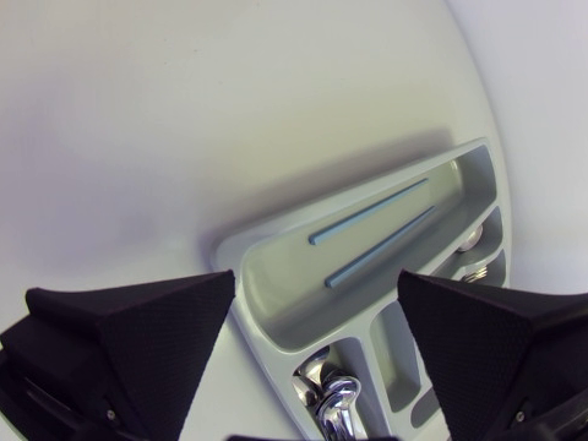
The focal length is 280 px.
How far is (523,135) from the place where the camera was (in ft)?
1.484

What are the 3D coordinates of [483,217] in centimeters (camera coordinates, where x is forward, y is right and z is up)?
(26.8, 21.7, 0.1)

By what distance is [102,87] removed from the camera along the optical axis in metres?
0.133

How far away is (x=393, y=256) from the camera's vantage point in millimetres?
245

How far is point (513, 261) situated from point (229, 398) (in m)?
0.763

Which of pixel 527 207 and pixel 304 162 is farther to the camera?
pixel 527 207

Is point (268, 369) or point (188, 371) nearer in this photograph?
point (188, 371)

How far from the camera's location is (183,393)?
67 mm

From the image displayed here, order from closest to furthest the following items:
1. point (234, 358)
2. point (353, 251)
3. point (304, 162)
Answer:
point (234, 358) < point (304, 162) < point (353, 251)

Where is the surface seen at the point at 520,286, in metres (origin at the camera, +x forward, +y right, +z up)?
(0.580, 0.630, -0.198)

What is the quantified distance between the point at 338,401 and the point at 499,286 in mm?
289

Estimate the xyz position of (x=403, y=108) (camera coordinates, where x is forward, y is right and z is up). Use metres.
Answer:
(0.284, 0.124, 0.129)

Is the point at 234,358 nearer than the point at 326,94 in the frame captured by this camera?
Yes

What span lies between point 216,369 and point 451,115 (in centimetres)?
43.1

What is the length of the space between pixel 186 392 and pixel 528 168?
0.725 m

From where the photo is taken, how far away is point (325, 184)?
221 millimetres

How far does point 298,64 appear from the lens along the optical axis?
0.211 metres

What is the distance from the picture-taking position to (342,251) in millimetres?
226

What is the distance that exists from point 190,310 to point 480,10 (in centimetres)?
74.1

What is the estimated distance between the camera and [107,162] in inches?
5.48

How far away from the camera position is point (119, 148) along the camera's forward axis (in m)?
0.143

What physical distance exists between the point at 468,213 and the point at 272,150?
0.790 ft

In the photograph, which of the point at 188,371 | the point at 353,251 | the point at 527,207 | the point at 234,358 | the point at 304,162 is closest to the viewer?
the point at 188,371
